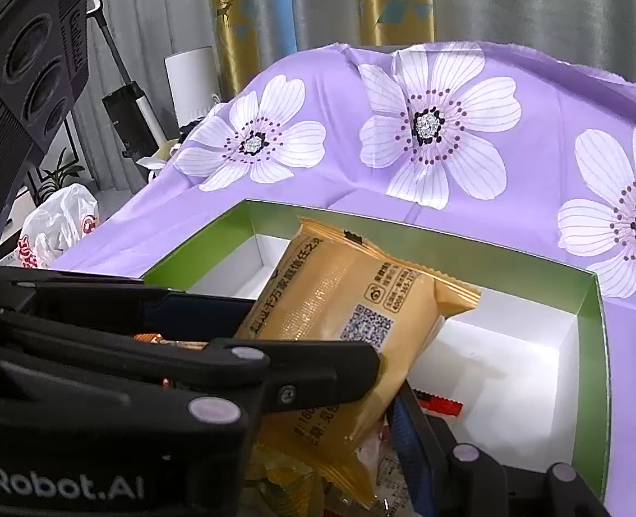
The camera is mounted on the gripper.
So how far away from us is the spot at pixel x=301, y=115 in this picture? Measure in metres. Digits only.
0.494
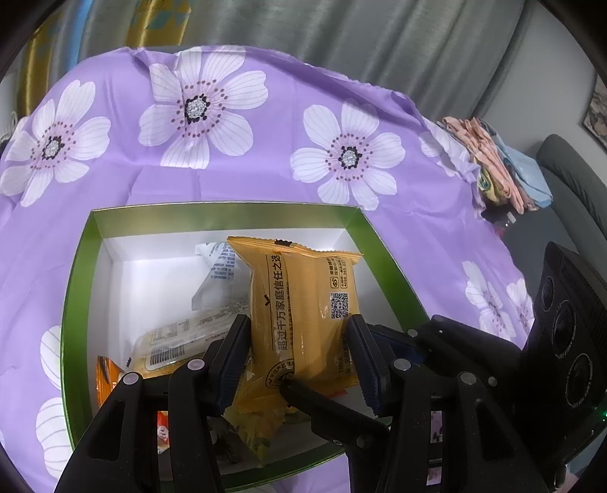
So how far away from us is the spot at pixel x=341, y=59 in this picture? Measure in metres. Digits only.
0.605
